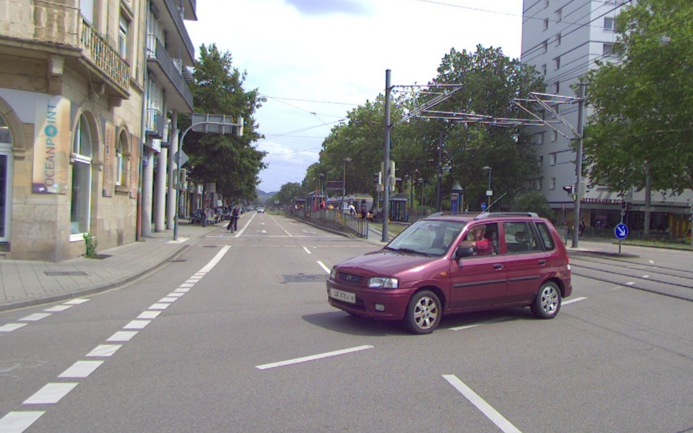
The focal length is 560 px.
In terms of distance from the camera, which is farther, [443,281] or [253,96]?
[253,96]

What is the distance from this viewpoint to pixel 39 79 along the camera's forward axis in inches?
502

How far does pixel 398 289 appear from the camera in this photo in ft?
23.8

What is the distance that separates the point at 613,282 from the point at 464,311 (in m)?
5.51

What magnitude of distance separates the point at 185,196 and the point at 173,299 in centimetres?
6217

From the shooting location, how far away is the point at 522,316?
27.3 ft

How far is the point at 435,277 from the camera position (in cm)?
722

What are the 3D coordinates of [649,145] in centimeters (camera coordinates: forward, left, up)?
(4564, -2416, 543)

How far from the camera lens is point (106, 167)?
17.3m

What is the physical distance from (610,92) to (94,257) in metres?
48.7

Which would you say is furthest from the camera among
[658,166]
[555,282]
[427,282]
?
[658,166]

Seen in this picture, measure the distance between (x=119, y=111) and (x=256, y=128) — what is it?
85.6ft

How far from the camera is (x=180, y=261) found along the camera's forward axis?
51.5 feet

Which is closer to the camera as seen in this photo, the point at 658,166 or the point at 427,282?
the point at 427,282

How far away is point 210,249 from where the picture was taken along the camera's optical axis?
19572 millimetres

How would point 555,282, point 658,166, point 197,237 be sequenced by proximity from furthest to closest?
point 658,166 → point 197,237 → point 555,282

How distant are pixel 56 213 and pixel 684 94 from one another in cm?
4267

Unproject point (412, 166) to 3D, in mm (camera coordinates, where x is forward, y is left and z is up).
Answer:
(71976, -8340, 6099)

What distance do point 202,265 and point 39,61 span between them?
6045mm

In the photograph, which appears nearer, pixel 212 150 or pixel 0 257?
pixel 0 257

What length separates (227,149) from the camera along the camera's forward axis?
4257 cm

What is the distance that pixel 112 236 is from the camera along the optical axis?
18399mm

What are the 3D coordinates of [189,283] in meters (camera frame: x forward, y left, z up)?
(11.21, 3.15, -1.28)
